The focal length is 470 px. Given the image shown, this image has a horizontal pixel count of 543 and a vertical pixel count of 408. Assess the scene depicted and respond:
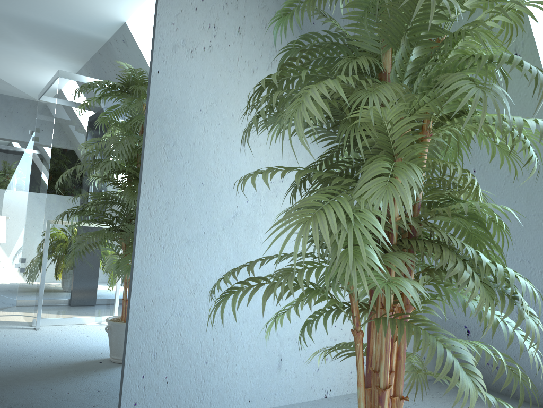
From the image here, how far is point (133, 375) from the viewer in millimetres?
1979

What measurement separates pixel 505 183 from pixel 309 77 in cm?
125

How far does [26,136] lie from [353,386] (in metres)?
2.12

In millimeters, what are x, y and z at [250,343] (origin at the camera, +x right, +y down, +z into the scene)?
(-103, 687, 2312)

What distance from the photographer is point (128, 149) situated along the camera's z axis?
6.54 feet

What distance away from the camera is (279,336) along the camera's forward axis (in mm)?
2413

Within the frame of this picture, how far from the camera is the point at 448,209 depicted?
123 cm

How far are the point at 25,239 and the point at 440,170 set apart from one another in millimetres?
1503

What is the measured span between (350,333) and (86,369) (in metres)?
1.45

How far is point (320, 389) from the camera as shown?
2.56 metres

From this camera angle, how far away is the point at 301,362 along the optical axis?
2495mm

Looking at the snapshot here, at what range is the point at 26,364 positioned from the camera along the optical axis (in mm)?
1762

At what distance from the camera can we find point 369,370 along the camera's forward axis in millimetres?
1359

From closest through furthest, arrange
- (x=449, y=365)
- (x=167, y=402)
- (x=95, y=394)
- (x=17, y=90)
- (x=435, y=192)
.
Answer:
(x=449, y=365) → (x=435, y=192) → (x=17, y=90) → (x=95, y=394) → (x=167, y=402)

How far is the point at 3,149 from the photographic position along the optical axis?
173 cm

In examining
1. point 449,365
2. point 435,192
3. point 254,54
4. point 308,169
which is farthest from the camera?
point 254,54

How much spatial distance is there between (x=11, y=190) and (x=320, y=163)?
1.15 meters

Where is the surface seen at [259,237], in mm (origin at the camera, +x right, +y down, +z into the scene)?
(-60, 166, 2350)

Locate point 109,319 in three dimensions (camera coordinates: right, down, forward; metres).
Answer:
(-0.67, 0.47, 1.94)

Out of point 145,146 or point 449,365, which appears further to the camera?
point 145,146

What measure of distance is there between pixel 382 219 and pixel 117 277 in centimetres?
131

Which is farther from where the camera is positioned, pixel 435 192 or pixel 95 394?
pixel 95 394

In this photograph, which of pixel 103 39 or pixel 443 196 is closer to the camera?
pixel 443 196
